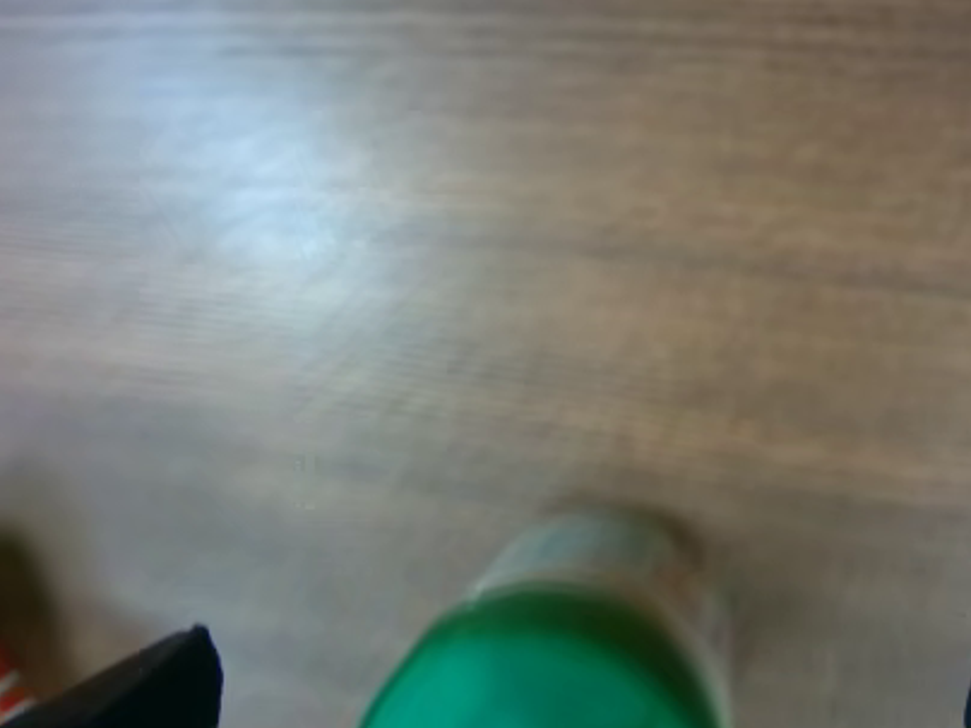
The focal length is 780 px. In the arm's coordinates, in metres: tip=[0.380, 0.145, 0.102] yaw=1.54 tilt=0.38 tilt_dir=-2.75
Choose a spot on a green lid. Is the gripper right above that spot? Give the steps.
Green lid: at (539, 717)
Going straight down, the gripper lands at: (662, 484)
Error right in the image ~ -0.013 m
Error up in the image ~ -0.020 m
Image right, in the arm's axes = (cos(yaw), sin(yaw)) = (cos(1.54), sin(1.54)) = (0.031, 1.000)
Image up, in the arm's axes = (-sin(yaw), cos(yaw)) = (-1.000, 0.031)
Move = error right * image right + error up * image up = -0.013 * (0.031, 1.000) + (-0.020) * (-1.000, 0.031) = (0.020, -0.014) m
Target = tip + move = (0.380, 0.145) + (0.020, -0.014) = (0.400, 0.131) m
Length of the move = sqrt(0.020**2 + (-0.014)**2) = 0.024 m
Lined up (within 0.02 m)? 0.024 >= 0.02, so no
